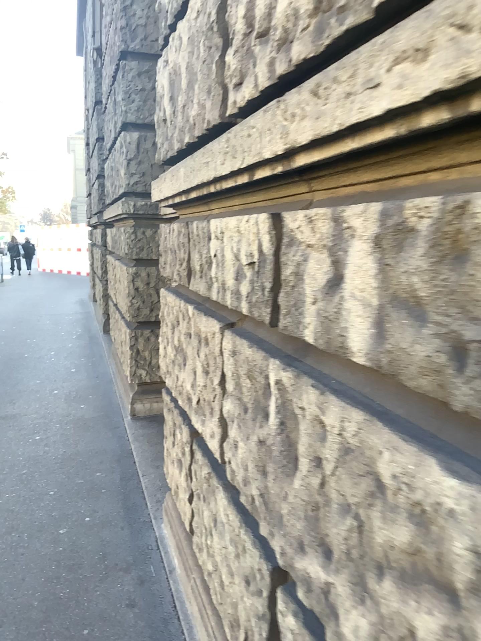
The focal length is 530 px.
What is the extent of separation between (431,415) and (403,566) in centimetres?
20

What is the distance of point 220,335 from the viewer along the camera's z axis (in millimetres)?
1551

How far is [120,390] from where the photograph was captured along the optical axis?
4.97 metres

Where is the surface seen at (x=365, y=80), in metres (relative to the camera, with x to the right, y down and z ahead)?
(0.17, -0.31, 0.70)

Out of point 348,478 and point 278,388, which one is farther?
point 278,388

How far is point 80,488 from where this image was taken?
3207mm

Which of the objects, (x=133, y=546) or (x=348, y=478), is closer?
(x=348, y=478)

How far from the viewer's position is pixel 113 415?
4445 mm

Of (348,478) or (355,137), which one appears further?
(348,478)

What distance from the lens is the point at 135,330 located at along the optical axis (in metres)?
4.41

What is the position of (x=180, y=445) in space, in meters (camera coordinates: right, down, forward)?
(-0.24, 0.55, 2.20)

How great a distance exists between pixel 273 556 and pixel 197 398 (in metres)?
0.76

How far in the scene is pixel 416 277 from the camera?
668mm

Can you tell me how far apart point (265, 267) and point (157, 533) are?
6.67 feet

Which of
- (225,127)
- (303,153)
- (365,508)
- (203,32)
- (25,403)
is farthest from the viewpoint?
(25,403)

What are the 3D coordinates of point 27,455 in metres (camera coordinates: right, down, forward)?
(-1.47, 0.99, 3.69)

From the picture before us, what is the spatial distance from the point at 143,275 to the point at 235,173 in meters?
3.06

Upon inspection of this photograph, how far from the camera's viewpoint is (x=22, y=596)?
7.47 feet

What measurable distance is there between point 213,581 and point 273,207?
124 centimetres

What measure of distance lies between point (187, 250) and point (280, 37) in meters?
0.95

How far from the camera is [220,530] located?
1.59 meters

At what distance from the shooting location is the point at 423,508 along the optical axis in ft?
2.16

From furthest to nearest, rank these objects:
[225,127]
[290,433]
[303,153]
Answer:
[225,127]
[290,433]
[303,153]
